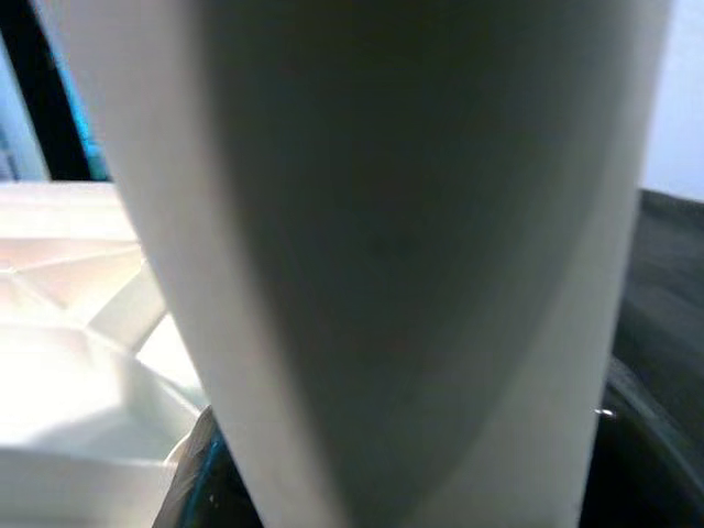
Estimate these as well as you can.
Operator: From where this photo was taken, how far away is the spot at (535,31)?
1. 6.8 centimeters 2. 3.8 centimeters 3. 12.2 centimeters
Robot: 2
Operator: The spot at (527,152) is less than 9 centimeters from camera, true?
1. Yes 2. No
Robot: 1
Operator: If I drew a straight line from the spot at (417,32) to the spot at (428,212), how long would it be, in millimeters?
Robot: 16 millimeters.
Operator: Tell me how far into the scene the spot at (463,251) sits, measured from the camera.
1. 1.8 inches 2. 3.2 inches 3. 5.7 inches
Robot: 1
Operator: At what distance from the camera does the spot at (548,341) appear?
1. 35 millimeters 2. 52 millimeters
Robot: 2
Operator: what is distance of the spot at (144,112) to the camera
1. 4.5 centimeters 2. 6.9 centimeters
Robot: 1
